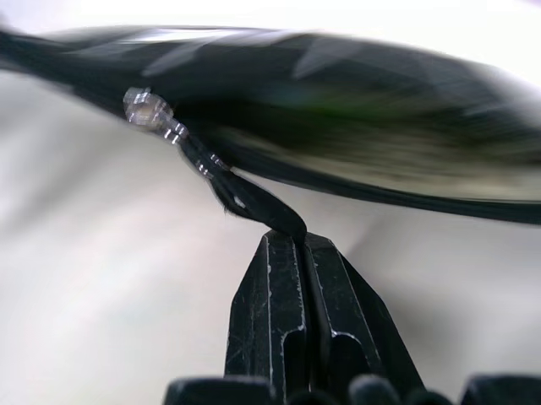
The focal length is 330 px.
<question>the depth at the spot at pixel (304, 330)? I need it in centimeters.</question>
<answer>around 5.8 cm</answer>
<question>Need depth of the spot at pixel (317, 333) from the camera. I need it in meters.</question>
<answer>around 0.061 m</answer>
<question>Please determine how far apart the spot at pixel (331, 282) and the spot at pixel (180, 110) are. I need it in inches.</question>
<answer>around 2.6 in</answer>
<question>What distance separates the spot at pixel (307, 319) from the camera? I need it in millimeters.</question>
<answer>around 60 mm</answer>
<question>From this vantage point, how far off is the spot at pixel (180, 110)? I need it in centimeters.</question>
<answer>around 9.9 cm</answer>
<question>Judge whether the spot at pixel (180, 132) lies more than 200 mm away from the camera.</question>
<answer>no</answer>
